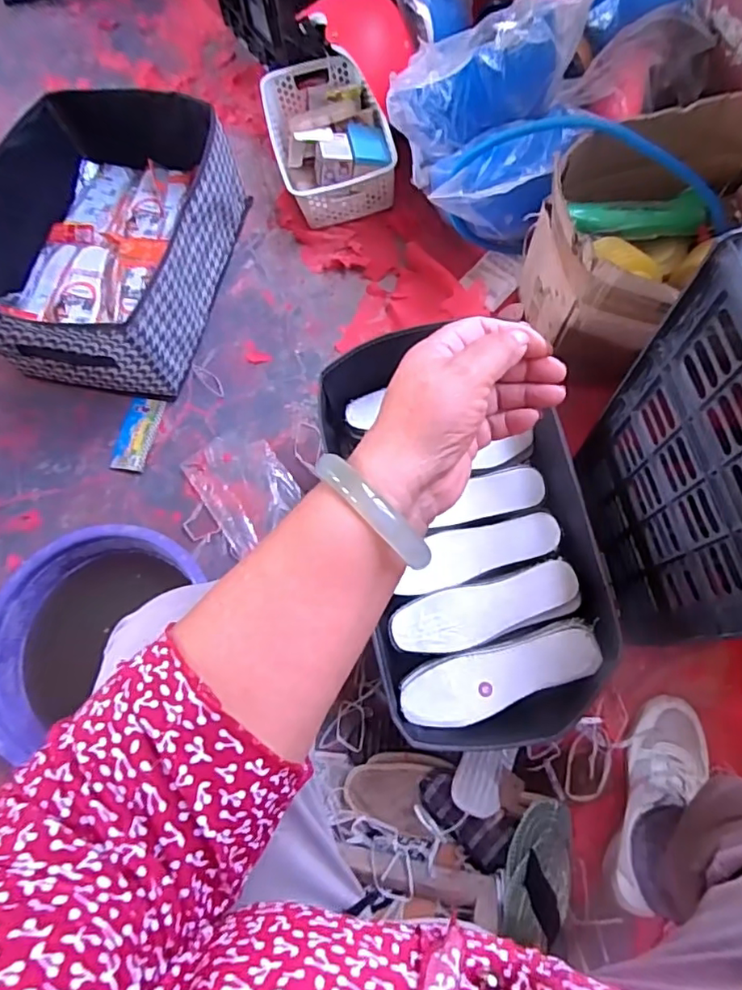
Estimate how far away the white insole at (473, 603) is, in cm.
66.2
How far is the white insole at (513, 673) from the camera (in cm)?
63.1
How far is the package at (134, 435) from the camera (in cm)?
88.1
